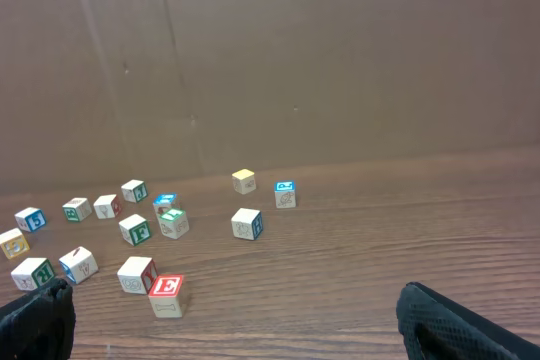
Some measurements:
- Of two statements, 'the pale wooden cube located at [138, 274] is left of the centre' and 'the pale wooden cube located at [138, 274] is right of the centre', which is true, the second or the first?
- the first
- Which way, left or right, is the wrong direction to pan the camera to centre the pale wooden cube located at [138, 274]?
- right
- Suppose the image were accidentally flipped top-to-bottom. On which side of centre would the green-faced cube located at [133, 225] then be, right or left?
- left
